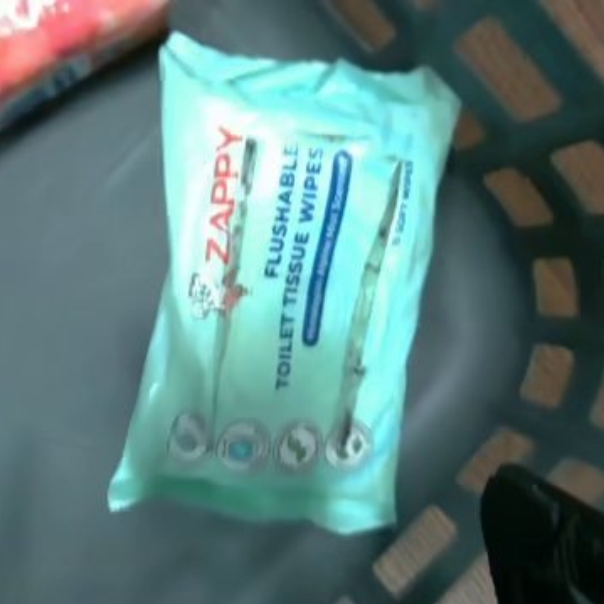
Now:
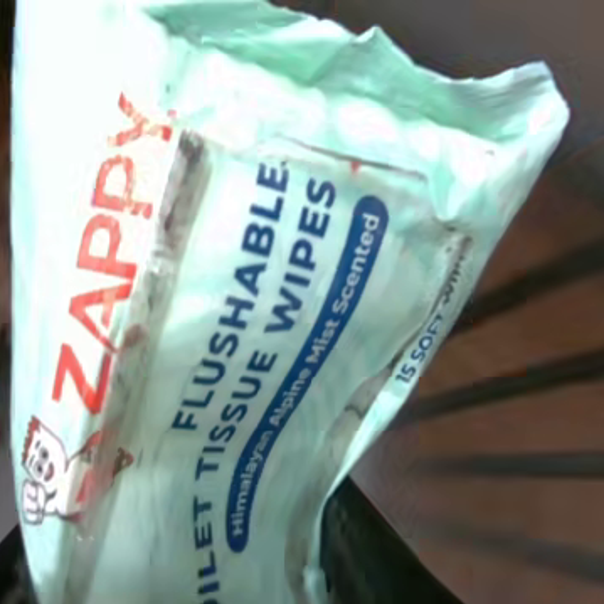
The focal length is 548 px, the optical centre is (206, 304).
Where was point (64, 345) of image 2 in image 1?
moved
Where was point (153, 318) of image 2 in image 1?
moved
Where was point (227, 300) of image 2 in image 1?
moved
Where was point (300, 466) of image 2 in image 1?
moved
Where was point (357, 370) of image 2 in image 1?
moved
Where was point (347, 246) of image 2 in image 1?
moved
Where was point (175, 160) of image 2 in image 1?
moved
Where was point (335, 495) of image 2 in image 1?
on the gripper
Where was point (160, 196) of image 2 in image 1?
moved
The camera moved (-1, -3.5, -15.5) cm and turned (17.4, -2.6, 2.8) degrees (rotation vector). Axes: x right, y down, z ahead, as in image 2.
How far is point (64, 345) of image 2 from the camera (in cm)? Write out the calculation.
Match in image 1: it moved, so can't triangulate
Depth ≈ 6.7 cm
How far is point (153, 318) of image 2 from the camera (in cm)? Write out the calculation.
Match in image 1: it moved, so can't triangulate
Depth ≈ 6.5 cm
